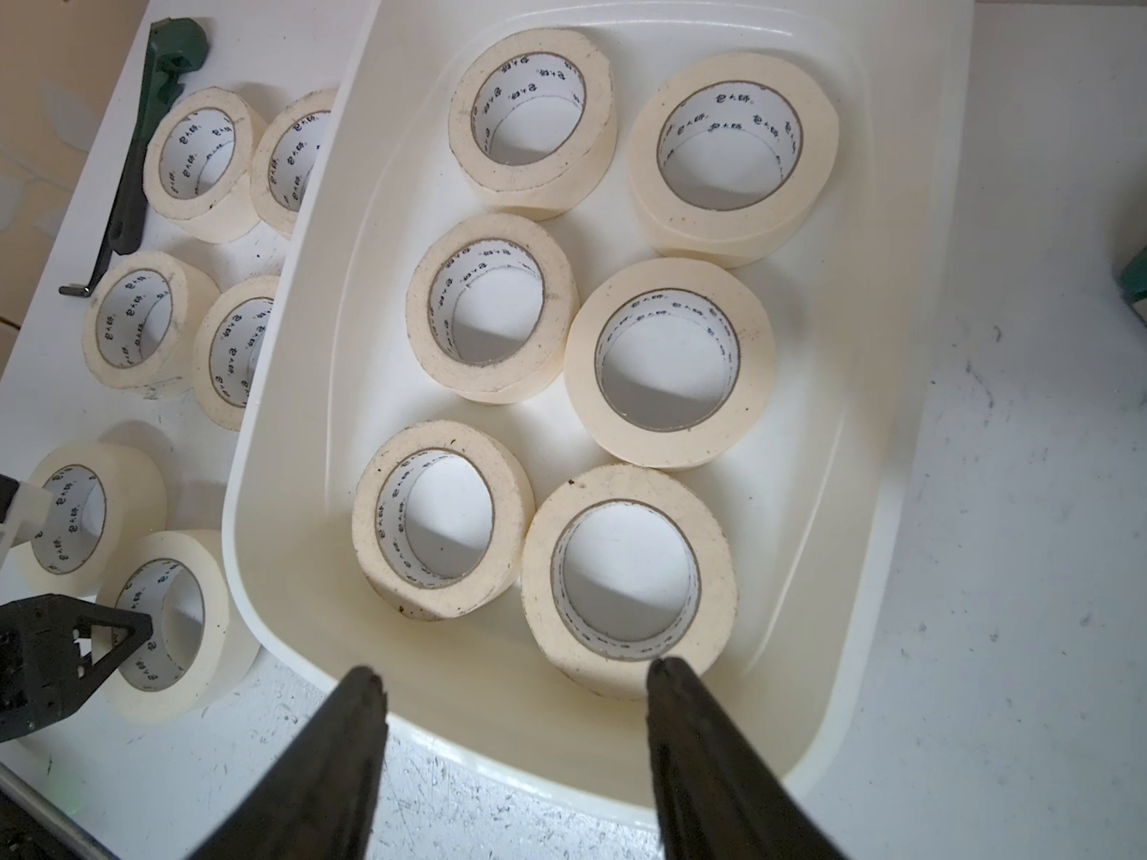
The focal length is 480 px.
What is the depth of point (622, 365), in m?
0.32
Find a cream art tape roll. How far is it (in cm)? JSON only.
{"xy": [738, 130], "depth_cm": 32.5}
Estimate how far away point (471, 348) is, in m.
0.35
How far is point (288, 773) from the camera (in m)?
0.07
